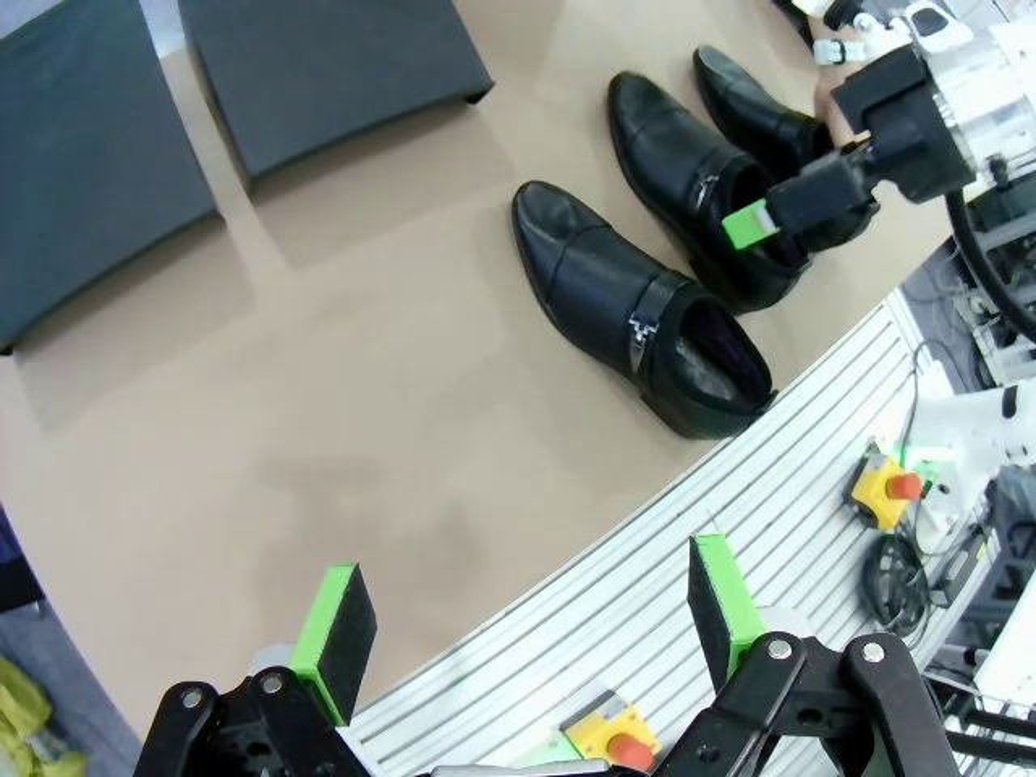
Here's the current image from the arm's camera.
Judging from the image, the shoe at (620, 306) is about 26.3 cm long.
